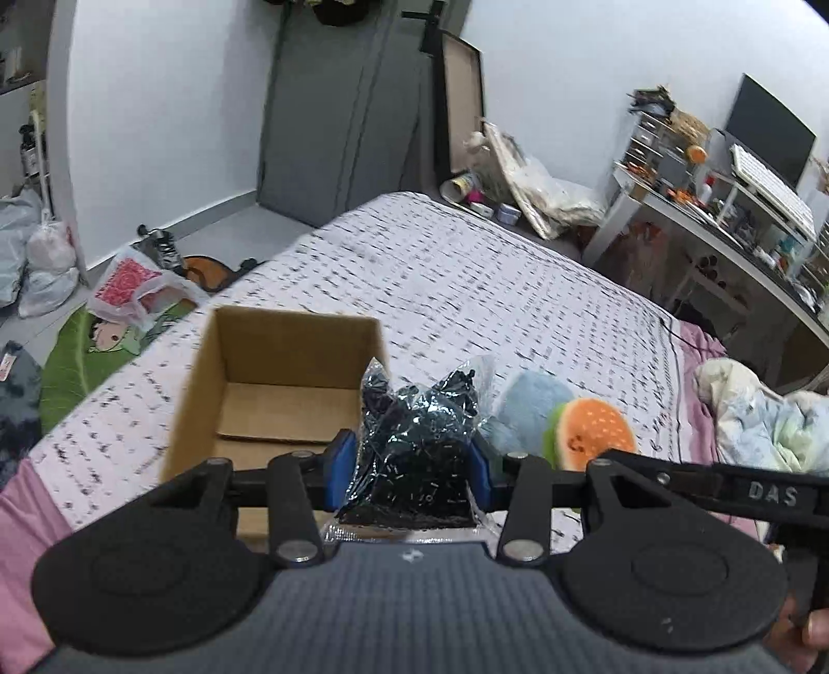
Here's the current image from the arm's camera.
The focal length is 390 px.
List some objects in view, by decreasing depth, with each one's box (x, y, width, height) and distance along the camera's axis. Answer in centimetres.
1. white plastic bag: [87, 247, 122, 85], 90.0 cm
2. desk: [582, 165, 247, 223], 67.1 cm
3. open cardboard box: [161, 306, 226, 241], 37.2 cm
4. light blue plush toy: [479, 371, 95, 85], 33.5 cm

